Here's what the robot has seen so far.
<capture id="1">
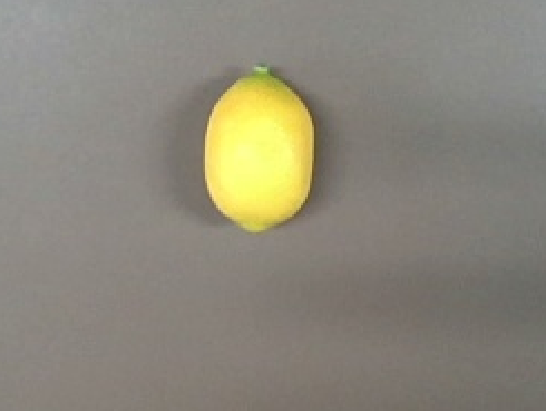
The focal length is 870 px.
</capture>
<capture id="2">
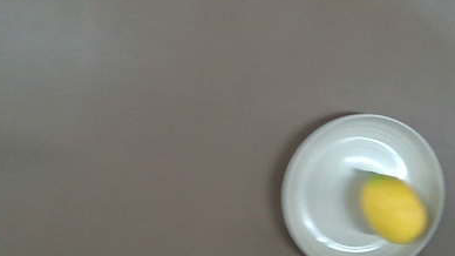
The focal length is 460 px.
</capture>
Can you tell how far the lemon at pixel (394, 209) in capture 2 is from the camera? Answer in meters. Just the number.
0.510

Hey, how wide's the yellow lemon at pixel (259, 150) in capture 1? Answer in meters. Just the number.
0.062

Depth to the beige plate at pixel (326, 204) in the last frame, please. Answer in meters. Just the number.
0.559

